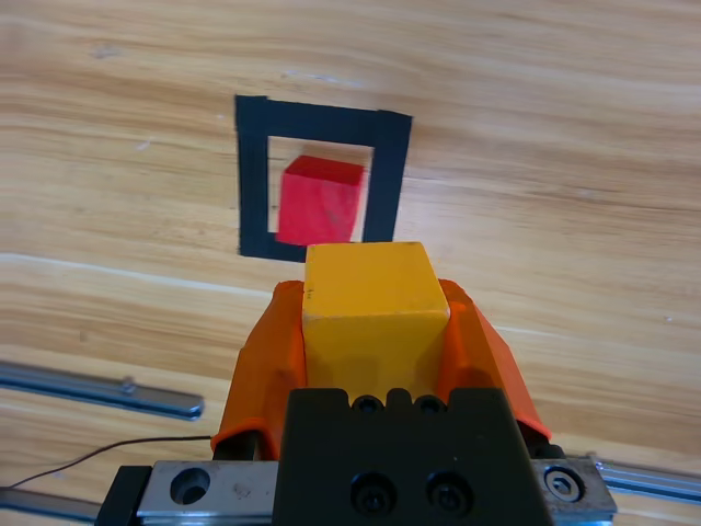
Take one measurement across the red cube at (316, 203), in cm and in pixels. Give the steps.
True size ≈ 4.2 cm
Edges: (279, 197), (358, 210)
Apparent size = √((358 − 279)² + (210 − 197)²) = 80 px
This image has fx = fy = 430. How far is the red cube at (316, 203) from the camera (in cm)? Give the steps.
Distance = focal length × true size ÷ apparent size = 430 × 4.2 ÷ 80 = 22.6 cm
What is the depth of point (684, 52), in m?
0.21
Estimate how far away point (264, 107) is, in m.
0.25
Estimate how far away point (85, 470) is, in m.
0.44
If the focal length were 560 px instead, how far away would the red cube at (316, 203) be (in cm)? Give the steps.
Distance = focal length × true size ÷ apparent size = 560 × 4.2 ÷ 80 = 29.4 cm
